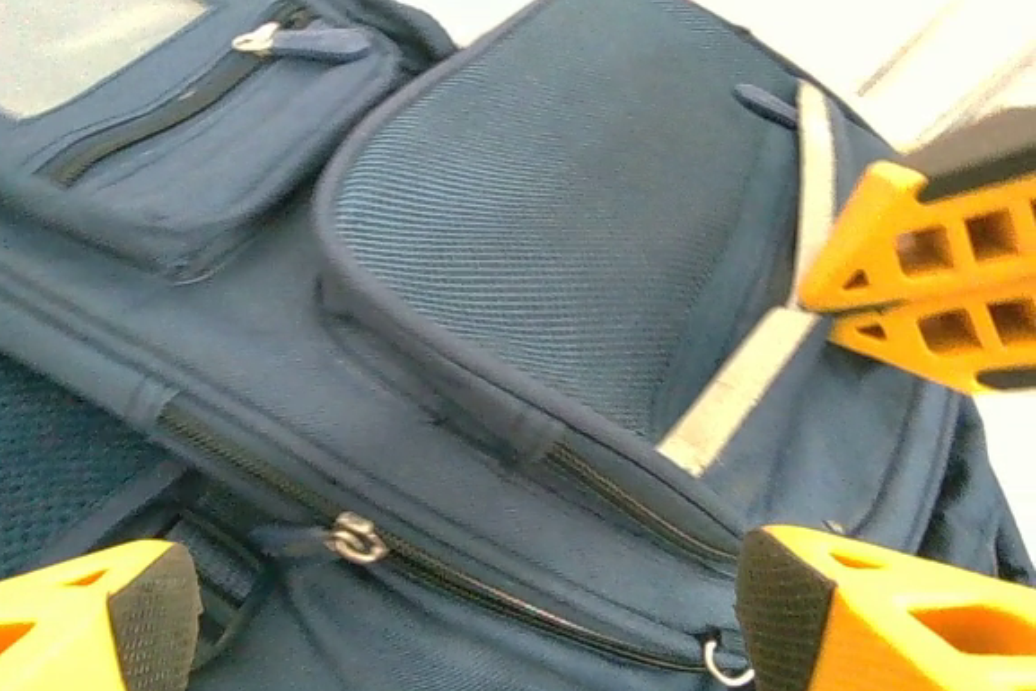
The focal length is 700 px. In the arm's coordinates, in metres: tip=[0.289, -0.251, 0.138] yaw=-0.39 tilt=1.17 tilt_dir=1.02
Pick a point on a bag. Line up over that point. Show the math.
Bag: at (500, 454)
Going straight down, the gripper lands at: (322, 686)
Offset right in the picture ≈ 0.025 m
Offset up in the picture ≈ 0.041 m
Picture right, in the arm's axes = (cos(yaw), sin(yaw)) = (cos(-0.39), sin(-0.39)) = (0.925, -0.380)
Picture up, in the arm's axes = (-sin(yaw), cos(yaw)) = (0.380, 0.925)
Move = offset right × picture right + offset up × picture up = 0.025 × (0.925, -0.380) + 0.041 × (0.380, 0.925) = (0.039, 0.028) m
Target = tip + move = (0.289, -0.251) + (0.039, 0.028) = (0.328, -0.223) m
Length of the move = √(0.039² + 0.028²) = 0.048 m
Lined up before moving (within 0.02 m)? 0.048 ≥ 0.02, so no
